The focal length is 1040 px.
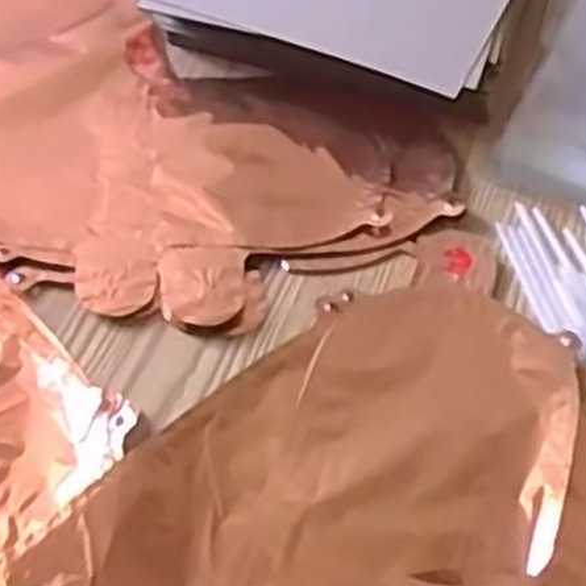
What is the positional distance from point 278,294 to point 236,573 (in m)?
0.145

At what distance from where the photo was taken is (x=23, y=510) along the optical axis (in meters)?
0.438

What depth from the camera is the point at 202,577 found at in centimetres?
42.8

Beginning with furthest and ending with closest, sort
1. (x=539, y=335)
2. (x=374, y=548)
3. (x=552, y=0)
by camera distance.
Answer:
(x=552, y=0) > (x=539, y=335) > (x=374, y=548)

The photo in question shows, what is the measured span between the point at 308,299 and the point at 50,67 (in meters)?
0.221

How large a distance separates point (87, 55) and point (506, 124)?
24.6cm

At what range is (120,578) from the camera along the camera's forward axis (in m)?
0.424

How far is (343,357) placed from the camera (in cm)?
49.4

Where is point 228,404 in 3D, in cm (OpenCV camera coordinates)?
(-3.0, 5.2, 47.5)

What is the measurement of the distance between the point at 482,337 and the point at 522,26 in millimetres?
233

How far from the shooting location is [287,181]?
1.823 ft

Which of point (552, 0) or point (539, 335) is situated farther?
point (552, 0)

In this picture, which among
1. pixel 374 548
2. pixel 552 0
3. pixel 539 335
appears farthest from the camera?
pixel 552 0

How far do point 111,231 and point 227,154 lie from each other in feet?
0.273

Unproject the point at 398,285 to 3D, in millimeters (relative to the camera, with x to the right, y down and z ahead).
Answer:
(53, -4, 521)

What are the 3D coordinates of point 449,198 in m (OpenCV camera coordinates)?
(0.083, -0.050, 0.551)

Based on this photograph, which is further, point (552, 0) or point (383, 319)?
point (552, 0)

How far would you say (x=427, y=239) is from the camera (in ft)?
1.768

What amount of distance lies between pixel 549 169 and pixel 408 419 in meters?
0.182

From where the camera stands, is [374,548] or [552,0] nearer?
[374,548]

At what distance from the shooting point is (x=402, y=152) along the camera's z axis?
22.52 inches

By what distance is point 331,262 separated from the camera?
0.528m

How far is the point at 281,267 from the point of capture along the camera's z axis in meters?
0.523
